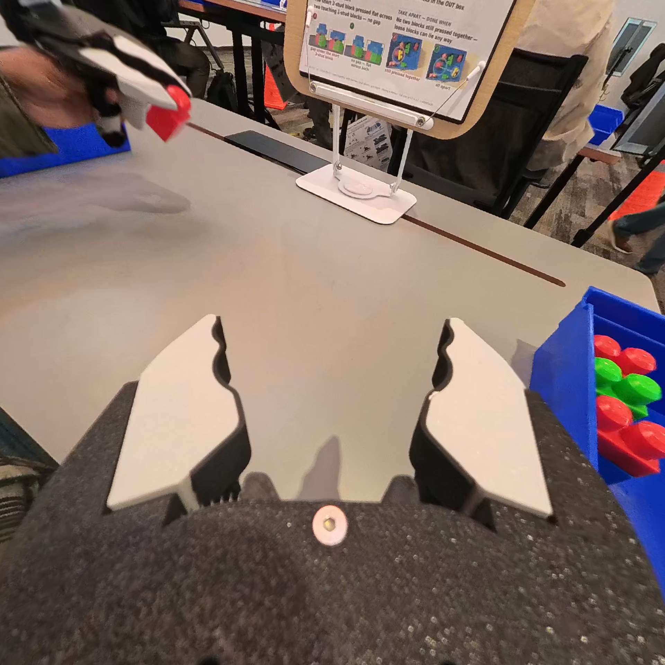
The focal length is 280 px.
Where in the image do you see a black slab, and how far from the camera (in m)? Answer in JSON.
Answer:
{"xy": [273, 149], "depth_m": 0.672}

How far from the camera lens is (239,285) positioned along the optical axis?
0.370 metres

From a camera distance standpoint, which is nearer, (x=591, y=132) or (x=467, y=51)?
(x=467, y=51)

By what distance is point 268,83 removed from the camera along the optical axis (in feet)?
10.771

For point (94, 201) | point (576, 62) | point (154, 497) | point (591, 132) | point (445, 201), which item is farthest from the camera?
point (591, 132)

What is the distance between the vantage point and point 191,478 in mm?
60

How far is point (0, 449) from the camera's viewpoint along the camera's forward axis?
342mm

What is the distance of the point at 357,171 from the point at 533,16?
691mm

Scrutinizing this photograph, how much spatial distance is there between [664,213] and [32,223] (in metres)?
3.442

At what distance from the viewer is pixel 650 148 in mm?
818

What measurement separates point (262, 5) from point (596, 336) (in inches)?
99.20

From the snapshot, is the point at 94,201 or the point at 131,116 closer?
the point at 131,116

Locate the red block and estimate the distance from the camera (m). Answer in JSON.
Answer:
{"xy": [169, 115], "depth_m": 0.341}

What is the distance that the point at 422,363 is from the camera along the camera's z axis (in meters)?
0.331

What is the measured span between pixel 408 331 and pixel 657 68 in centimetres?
651.7

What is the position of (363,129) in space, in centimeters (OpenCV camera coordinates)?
(18.0, -116.9, 160.3)

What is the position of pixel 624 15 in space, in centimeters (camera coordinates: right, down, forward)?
(375.0, -407.0, 358.5)

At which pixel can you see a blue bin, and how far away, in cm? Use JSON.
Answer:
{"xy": [565, 388], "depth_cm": 24.7}

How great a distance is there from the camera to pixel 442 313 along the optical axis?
391 millimetres

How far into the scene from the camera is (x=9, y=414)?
235 millimetres
